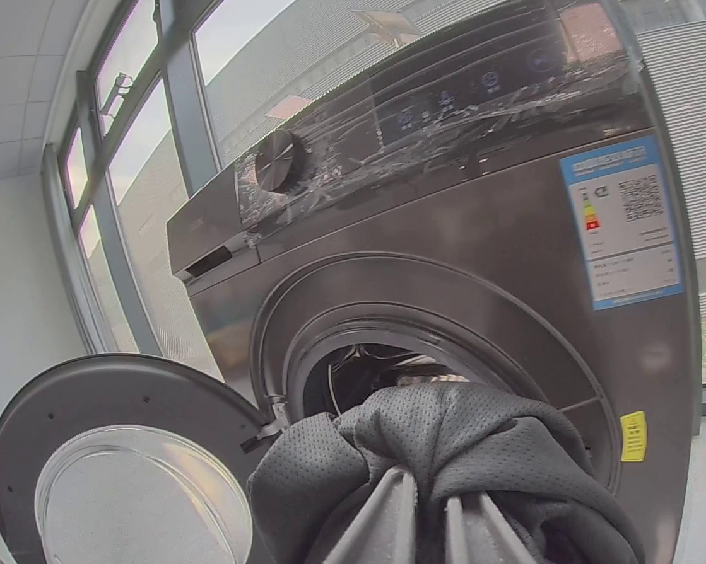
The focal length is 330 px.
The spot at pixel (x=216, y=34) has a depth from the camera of 1.32 m.
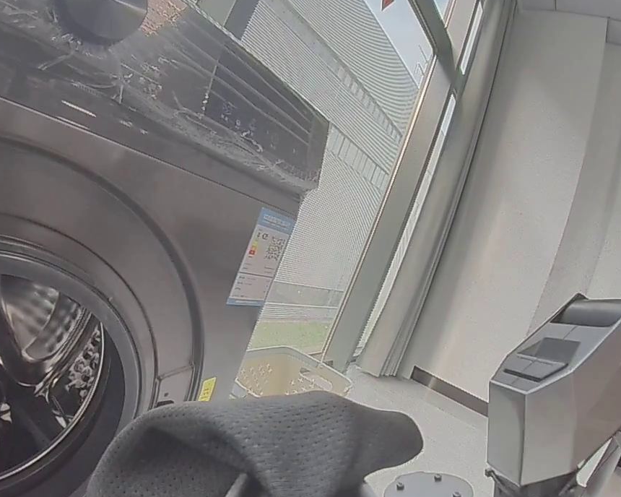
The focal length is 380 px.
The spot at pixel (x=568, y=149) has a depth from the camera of 2.07 m.
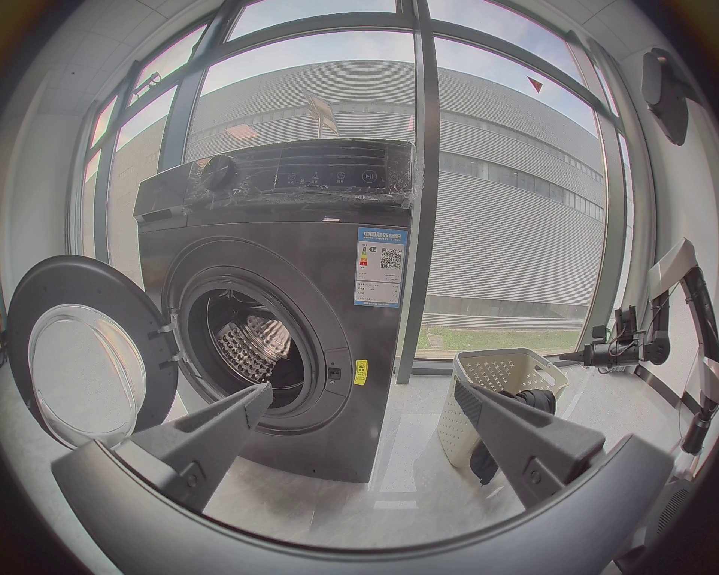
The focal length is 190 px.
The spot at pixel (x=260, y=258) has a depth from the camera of 0.28 m.
